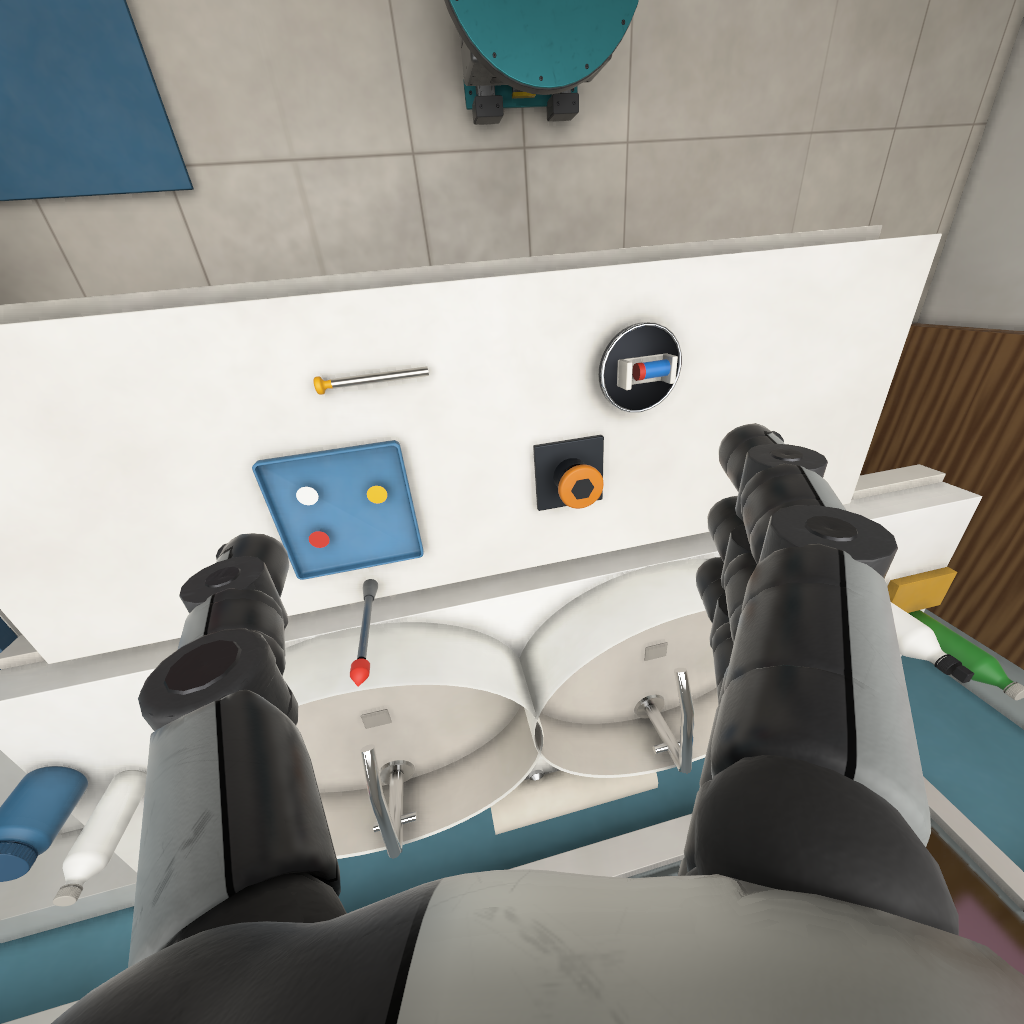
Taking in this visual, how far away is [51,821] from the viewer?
0.676 metres

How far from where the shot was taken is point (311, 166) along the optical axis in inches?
42.81

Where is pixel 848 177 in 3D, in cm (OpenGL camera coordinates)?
(108.5, 107.9, -137.4)

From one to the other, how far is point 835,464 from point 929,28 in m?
1.515

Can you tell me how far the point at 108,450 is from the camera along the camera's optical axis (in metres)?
0.524

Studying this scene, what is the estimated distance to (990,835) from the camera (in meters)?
1.306

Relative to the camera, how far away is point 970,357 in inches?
58.13

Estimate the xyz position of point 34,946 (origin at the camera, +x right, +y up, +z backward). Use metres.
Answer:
(-1.421, -1.293, -1.267)

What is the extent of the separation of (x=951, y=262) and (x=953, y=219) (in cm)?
14.1

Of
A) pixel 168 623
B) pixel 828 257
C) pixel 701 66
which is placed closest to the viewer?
pixel 828 257

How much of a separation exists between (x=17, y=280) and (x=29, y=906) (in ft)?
5.781

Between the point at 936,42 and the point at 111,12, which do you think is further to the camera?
the point at 936,42

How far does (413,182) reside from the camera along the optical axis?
1146mm

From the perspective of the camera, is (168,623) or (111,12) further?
(111,12)

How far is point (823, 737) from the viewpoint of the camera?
4.0cm

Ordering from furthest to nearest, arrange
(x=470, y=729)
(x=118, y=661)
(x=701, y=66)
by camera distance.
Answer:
(x=701, y=66)
(x=470, y=729)
(x=118, y=661)

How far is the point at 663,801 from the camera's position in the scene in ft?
4.804

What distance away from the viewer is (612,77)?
44.59 inches

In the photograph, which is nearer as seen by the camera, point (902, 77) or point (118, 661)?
point (118, 661)

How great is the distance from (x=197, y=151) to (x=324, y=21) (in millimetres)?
420

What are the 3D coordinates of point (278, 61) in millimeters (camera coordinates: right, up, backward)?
(-543, 1048, -991)

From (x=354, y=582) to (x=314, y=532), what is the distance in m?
0.116

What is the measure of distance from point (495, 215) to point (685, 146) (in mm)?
593
